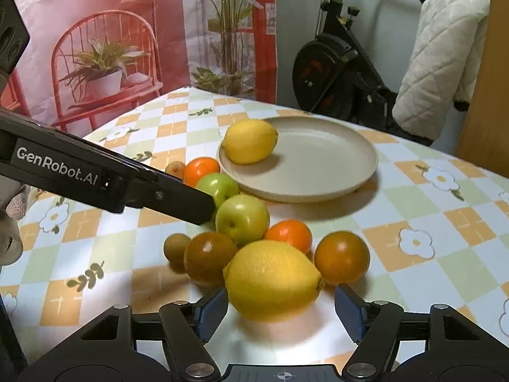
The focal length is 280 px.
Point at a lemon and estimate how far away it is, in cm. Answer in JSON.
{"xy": [270, 281], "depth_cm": 13.3}
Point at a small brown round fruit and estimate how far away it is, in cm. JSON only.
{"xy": [209, 253], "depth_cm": 19.1}
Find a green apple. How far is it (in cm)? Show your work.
Position in the image: (243, 216)
Opposite edges: (222, 204), (264, 234)
Size in the image = √((264 − 222)² + (234 − 204)²) = 52 px
Actual size ≈ 4.4 cm
Distance = focal length × actual size ÷ size in the image = 280 × 4.4 ÷ 52 = 23.7 cm
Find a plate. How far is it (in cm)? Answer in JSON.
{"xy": [319, 160], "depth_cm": 34.1}
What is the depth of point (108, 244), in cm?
24.8
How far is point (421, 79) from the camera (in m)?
0.592
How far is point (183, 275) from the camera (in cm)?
22.5
